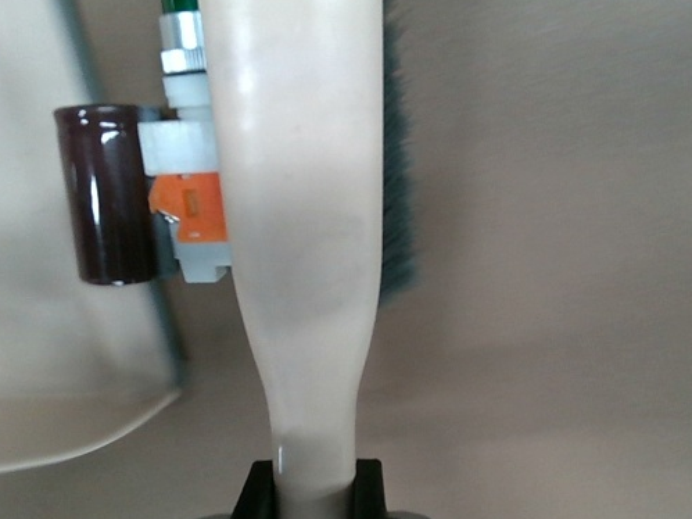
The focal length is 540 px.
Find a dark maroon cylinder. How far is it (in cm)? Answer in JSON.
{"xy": [106, 183], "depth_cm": 14.2}
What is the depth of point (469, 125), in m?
0.159
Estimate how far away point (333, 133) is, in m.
0.113
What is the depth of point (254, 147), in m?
0.115
